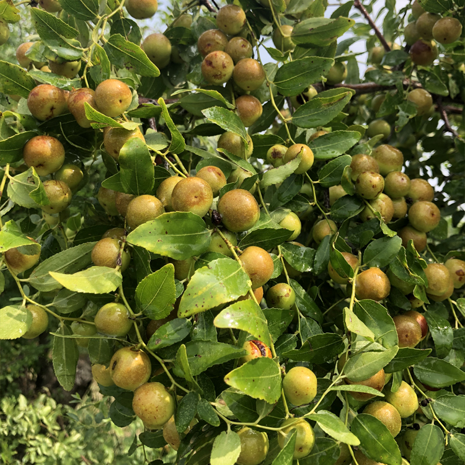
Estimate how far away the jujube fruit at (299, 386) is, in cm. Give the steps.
Opposite edges: (299, 366), (299, 405)
Physical size ≈ 2.1 cm
Size in the image = 405 - 366 = 39 px
Focal length ≈ 520 px
Depth = focal length × physical size / size in the image = 520 × 2.1 / 39 = 28.0 cm
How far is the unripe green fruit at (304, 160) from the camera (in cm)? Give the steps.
Opposite edges: (283, 158), (313, 158)
Physical size ≈ 2.2 cm
Size in the image = 313 - 283 = 30 px
Depth = focal length × physical size / size in the image = 520 × 2.2 / 30 = 38.1 cm
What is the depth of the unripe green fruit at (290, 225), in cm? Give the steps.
Opposite edges: (286, 215), (296, 237)
Physical size ≈ 1.8 cm
Size in the image = √((296 - 286)² + (237 - 215)²) = 24 px
Depth = focal length × physical size / size in the image = 520 × 1.8 / 24 = 39.0 cm
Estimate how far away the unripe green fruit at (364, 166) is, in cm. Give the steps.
Opposite edges: (349, 166), (379, 166)
Physical size ≈ 2.3 cm
Size in the image = 379 - 349 = 30 px
Depth = focal length × physical size / size in the image = 520 × 2.3 / 30 = 39.9 cm
